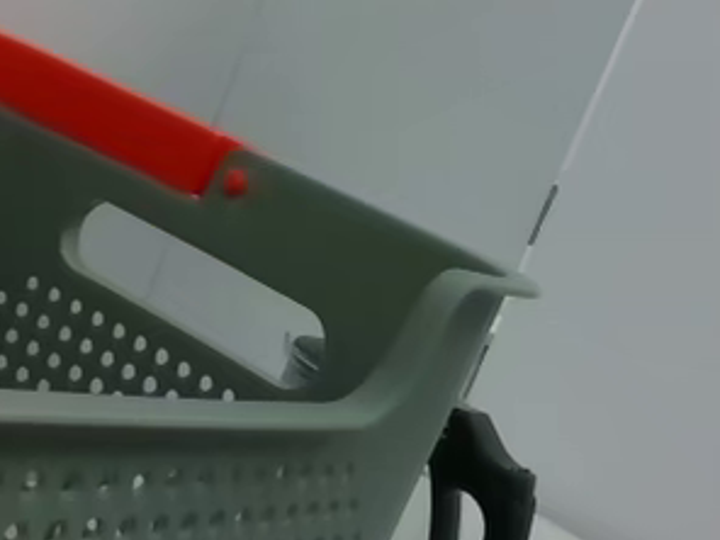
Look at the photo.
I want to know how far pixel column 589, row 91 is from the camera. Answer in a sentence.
Along the camera's viewing axis, pixel column 589, row 91 is 100.3 cm out.
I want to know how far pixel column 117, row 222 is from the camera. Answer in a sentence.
Along the camera's viewing axis, pixel column 117, row 222 is 66.6 cm out.
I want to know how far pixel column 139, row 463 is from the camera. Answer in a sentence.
Along the camera's viewing axis, pixel column 139, row 463 is 27.8 cm out.
